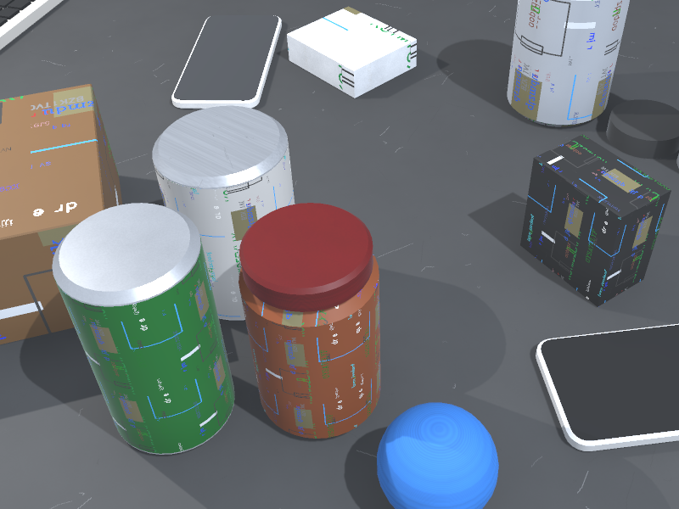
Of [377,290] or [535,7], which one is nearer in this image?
[377,290]

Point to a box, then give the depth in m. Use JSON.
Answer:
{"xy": [592, 218], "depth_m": 0.446}

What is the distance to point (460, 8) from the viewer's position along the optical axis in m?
0.762

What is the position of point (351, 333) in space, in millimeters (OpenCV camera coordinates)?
(6, 36, 363)

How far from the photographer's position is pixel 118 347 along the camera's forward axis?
1.151 ft

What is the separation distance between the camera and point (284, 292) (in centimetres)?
34.1

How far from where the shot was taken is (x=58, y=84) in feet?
2.269

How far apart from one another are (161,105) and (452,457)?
42.8cm

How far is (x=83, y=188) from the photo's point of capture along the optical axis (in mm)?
453

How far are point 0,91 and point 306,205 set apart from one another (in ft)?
1.418

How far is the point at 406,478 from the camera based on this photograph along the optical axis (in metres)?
0.348

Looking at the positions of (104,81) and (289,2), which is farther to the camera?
(289,2)

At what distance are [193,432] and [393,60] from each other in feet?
1.248

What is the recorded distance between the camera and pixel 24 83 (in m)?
0.695

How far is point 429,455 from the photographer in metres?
0.346

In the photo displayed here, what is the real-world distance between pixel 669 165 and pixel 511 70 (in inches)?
5.42

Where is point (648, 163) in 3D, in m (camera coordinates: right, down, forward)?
(0.224, -0.066, 0.575)

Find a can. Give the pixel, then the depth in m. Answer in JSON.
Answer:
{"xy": [224, 185], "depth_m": 0.406}

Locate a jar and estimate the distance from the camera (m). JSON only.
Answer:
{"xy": [312, 317], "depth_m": 0.350}

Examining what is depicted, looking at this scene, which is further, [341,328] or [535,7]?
[535,7]
